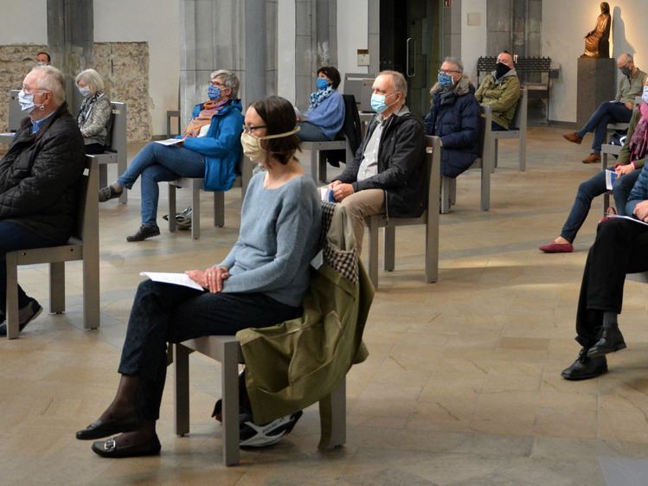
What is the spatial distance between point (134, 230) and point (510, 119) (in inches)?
192

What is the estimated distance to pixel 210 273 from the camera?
3.76m

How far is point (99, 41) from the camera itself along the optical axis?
627 inches

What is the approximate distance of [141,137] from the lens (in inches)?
643

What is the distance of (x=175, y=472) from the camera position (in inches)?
141

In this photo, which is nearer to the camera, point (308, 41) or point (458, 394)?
point (458, 394)

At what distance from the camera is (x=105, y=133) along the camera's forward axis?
9444mm

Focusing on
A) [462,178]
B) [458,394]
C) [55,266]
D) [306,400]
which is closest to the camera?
[306,400]

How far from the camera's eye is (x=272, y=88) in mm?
11507

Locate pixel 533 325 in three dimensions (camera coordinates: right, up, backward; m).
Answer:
(1.10, -0.43, -5.53)

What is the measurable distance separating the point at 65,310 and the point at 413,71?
50.1 feet

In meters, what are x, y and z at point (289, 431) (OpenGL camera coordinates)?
(-0.13, -0.69, -3.86)

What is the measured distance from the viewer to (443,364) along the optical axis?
15.8 feet

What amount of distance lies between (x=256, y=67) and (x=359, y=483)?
8.32 metres

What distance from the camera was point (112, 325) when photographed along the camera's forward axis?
559 centimetres

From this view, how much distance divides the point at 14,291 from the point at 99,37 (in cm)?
1129

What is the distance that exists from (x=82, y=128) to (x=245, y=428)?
6095mm

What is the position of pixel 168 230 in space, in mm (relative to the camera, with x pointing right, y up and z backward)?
(-1270, 102, -8647)

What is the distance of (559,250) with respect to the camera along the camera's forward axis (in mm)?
7486

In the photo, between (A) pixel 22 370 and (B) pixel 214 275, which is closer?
(B) pixel 214 275

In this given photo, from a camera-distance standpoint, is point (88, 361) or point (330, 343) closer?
point (330, 343)

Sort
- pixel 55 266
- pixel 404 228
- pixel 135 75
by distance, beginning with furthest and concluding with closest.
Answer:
pixel 135 75, pixel 404 228, pixel 55 266

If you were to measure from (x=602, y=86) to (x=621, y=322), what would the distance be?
13.1 m
